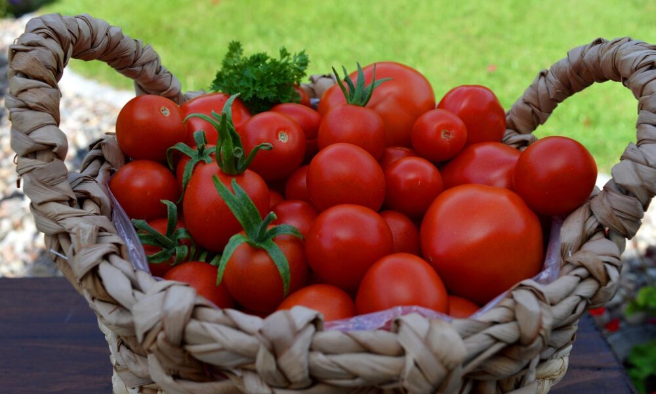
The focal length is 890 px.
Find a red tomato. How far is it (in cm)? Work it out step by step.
Location: (481, 241)
Opposite edges: (424, 217), (541, 264)
Size in pixels = √((541 − 424)² + (264 − 217)²) = 126 px
Physical size ≈ 6.8 cm
Distance = focal length × physical size / size in pixels = 890 × 6.8 / 126 = 48.0 cm
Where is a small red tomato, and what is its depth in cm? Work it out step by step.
Location: (401, 285)
Opposite edges: (359, 287), (443, 284)
Size in pixels = √((443 − 359)² + (287 − 284)²) = 84 px
Physical size ≈ 4.1 cm
Distance = focal length × physical size / size in pixels = 890 × 4.1 / 84 = 43.4 cm
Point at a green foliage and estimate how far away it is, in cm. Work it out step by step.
Location: (261, 77)
Opposite edges: (216, 77), (303, 77)
Size in pixels = 303 − 216 = 87 px
Physical size ≈ 5.9 cm
Distance = focal length × physical size / size in pixels = 890 × 5.9 / 87 = 60.4 cm
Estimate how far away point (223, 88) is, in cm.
62.0
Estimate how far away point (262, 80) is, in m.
0.605
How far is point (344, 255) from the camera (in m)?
0.464
